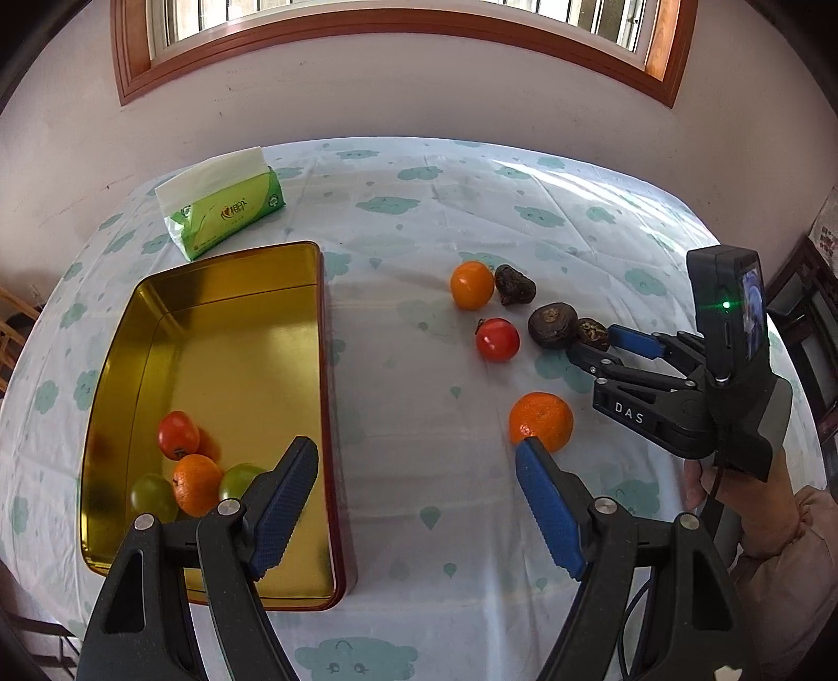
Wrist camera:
> For a 0.06 meters opening, is the red tomato near <496, 337> narrow enough? (Y/N)
Y.
> Let me know the depth of the gold tin tray.
0.228 meters.
